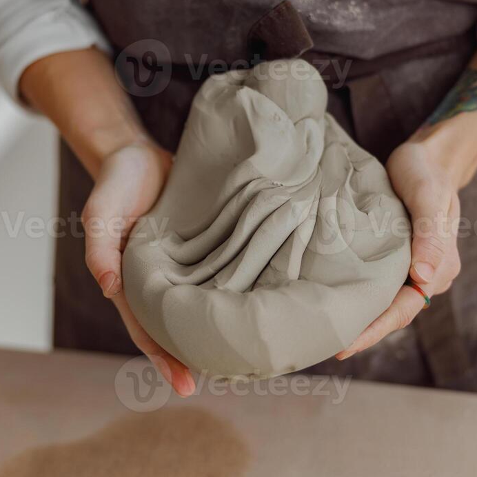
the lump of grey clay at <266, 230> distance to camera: 85 centimeters
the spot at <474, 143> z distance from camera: 92 centimeters
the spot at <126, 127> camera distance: 97 centimeters
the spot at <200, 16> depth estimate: 93 centimeters
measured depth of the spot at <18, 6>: 100 centimeters
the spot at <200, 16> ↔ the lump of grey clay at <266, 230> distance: 19 centimeters
